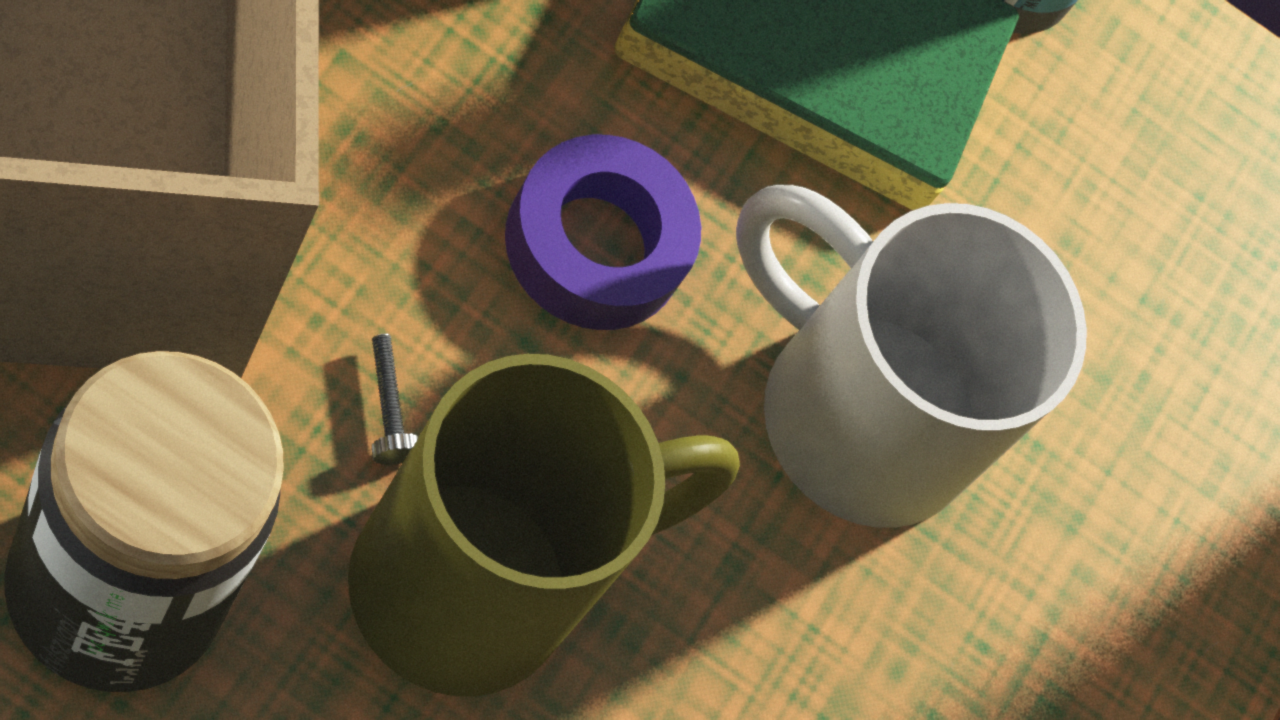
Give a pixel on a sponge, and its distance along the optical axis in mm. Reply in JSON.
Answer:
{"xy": [836, 76], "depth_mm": 985}

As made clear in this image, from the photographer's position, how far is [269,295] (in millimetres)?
862

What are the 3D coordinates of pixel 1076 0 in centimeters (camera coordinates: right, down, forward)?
(14.4, -11.8, 103.2)

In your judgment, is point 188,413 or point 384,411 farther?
point 384,411

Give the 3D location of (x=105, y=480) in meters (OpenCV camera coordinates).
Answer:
(-0.132, 0.030, 0.776)

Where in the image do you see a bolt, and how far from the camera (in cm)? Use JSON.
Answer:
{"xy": [390, 406], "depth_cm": 91.6}

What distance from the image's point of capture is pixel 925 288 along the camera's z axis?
95.6cm

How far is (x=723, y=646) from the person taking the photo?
92.7cm

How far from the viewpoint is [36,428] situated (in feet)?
2.929

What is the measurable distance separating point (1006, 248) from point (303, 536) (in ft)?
0.728

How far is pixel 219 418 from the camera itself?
790 millimetres

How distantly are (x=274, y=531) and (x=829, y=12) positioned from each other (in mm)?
248

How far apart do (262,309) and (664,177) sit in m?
0.150

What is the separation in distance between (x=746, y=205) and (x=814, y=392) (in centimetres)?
5.9

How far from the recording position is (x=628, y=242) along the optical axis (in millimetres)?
970

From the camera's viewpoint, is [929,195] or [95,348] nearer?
[95,348]

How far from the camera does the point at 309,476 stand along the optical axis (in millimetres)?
911

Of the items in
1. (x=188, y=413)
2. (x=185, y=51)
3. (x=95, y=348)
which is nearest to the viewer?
(x=188, y=413)

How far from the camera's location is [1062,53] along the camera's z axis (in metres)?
1.043
